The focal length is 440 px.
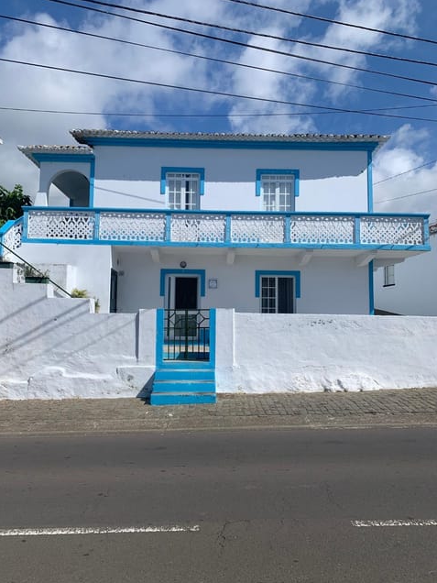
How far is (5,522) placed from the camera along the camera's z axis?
12.8 feet

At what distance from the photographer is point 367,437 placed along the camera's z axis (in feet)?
22.2

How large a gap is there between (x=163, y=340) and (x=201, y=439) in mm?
3358

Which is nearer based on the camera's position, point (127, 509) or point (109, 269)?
point (127, 509)

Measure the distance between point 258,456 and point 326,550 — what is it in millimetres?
2513

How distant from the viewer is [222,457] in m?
5.74

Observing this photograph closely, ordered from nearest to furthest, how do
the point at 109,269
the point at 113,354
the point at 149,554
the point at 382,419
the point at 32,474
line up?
the point at 149,554
the point at 32,474
the point at 382,419
the point at 113,354
the point at 109,269

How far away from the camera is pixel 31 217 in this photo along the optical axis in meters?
12.7

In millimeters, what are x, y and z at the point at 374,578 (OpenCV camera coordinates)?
(1031, 1901, 2947)

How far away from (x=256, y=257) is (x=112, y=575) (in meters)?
11.7

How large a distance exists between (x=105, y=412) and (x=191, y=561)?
5500 millimetres

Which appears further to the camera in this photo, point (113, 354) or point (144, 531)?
point (113, 354)

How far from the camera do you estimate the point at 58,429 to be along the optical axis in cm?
749

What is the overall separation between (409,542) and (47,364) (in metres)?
7.95

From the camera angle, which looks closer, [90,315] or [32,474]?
[32,474]

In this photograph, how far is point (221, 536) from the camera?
141 inches

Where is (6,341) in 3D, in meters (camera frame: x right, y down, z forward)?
(-4.50, 1.06, 9.46)

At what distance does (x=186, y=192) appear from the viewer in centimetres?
1457

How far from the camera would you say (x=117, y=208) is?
42.4ft

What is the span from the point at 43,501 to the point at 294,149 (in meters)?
12.9

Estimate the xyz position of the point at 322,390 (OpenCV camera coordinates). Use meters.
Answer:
(2.28, 2.19, 9.79)

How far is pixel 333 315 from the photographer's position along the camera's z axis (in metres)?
9.98

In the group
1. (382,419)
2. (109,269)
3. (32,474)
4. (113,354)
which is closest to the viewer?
(32,474)
